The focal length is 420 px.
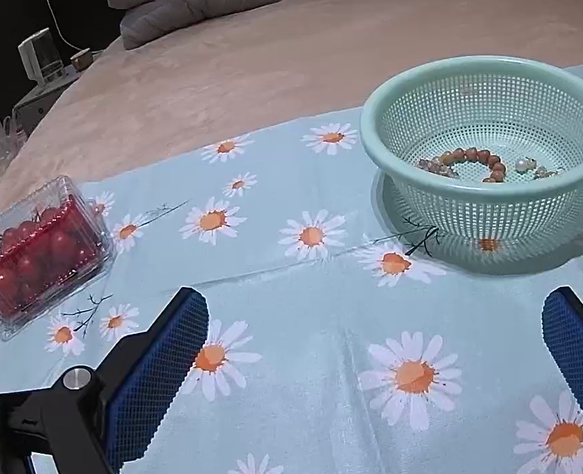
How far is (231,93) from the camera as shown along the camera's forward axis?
632 millimetres

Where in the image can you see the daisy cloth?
(307, 384)

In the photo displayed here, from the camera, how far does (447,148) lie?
38.1cm

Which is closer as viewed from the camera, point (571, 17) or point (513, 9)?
point (571, 17)

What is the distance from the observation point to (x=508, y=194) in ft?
0.717

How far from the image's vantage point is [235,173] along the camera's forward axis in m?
0.440

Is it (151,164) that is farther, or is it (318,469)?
(151,164)

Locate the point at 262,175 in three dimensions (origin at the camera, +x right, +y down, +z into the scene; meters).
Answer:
(-0.030, -0.062, 0.423)

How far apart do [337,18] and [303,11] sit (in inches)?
8.19

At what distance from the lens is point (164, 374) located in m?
0.096

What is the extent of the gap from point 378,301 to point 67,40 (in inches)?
78.40

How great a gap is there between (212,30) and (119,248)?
930 millimetres

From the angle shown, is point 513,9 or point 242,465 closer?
point 242,465

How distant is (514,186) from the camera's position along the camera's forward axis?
219 mm

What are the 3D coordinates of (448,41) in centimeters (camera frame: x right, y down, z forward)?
(25.3, -32.1, 60.0)

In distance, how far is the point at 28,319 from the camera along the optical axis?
363 mm

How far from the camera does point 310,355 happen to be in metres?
0.261

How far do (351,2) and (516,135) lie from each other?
0.833m
